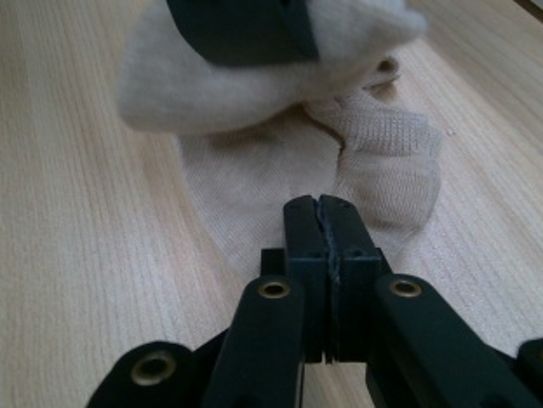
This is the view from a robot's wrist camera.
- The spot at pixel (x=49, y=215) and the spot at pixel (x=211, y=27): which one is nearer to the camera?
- The spot at pixel (x=211, y=27)
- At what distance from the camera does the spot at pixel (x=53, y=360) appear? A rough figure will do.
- ~108 mm
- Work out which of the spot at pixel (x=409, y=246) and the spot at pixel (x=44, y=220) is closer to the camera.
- The spot at pixel (x=409, y=246)
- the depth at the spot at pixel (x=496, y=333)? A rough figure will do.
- ~100 mm
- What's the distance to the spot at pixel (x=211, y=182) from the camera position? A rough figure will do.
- ~116 mm
